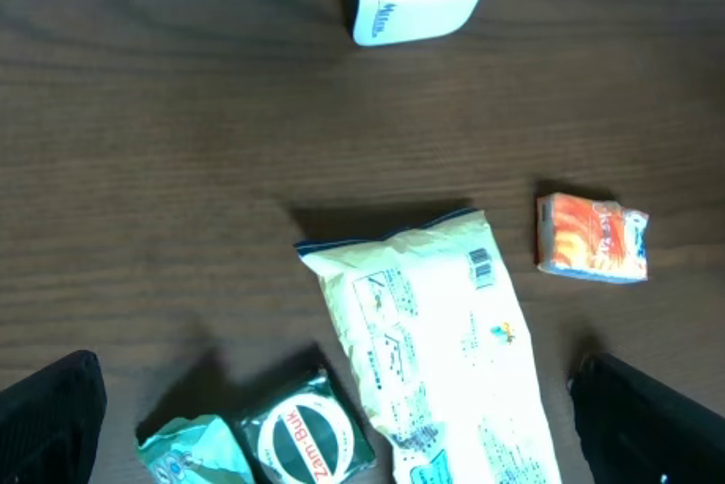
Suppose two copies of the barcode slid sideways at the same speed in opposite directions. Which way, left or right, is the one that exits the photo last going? left
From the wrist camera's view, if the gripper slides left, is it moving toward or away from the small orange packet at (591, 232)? away from
